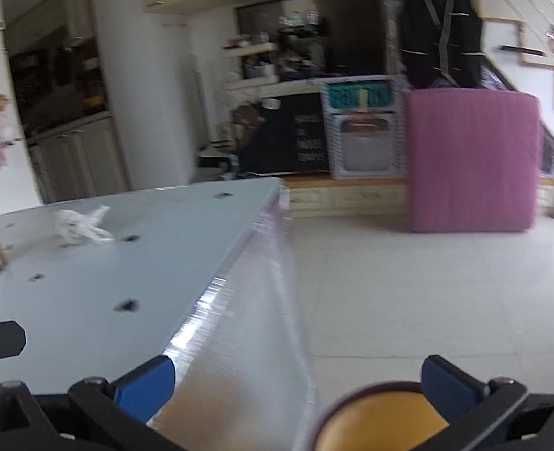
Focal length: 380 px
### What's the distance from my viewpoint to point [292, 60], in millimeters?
2074 millimeters

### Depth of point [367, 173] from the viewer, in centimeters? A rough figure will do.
209 centimeters

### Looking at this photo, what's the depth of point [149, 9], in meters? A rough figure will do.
1.95 meters

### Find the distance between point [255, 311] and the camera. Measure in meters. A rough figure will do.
0.52 meters

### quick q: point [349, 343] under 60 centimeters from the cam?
No

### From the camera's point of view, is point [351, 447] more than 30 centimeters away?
Yes

